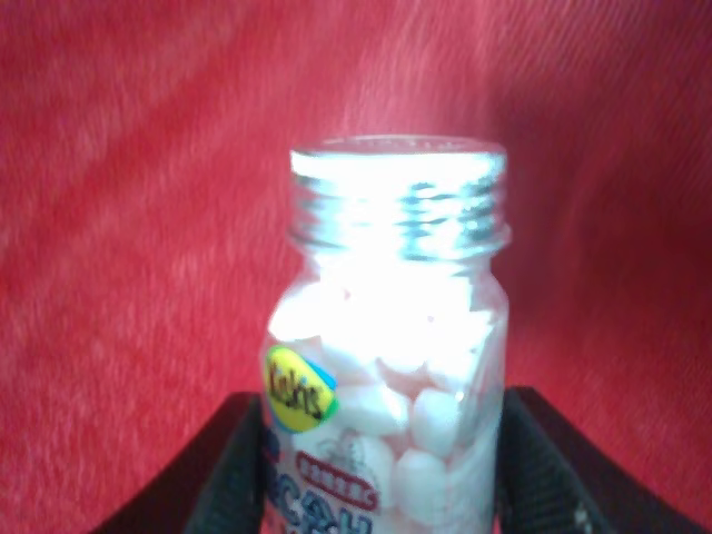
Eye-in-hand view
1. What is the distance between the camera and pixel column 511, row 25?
0.219 m
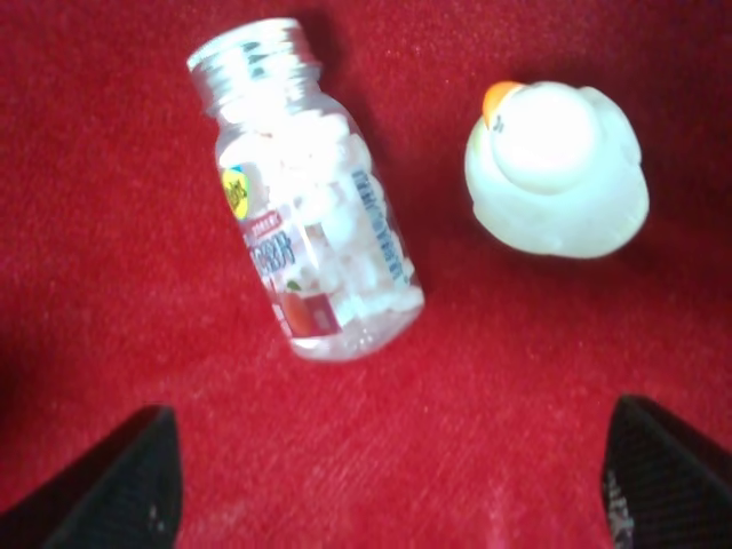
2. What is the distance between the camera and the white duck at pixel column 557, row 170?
0.166 m
